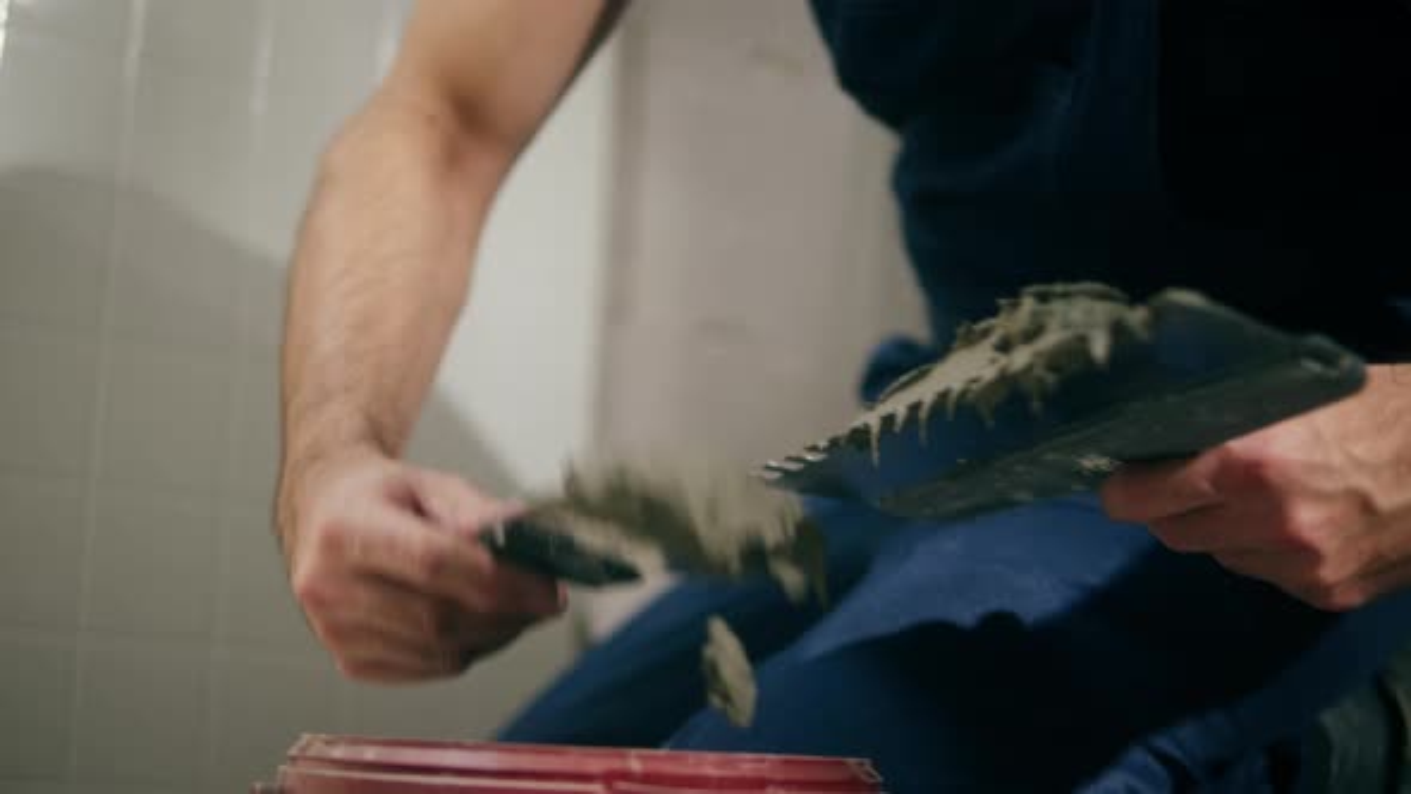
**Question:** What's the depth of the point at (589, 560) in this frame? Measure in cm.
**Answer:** around 97.0 centimeters

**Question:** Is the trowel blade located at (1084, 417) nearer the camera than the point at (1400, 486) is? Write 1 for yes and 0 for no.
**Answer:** 1

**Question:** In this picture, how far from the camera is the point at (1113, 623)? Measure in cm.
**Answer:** around 109.9 centimeters

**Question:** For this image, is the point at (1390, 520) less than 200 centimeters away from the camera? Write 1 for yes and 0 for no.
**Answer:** 1

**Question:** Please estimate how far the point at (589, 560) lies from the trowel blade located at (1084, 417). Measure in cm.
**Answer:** around 25.7 centimeters

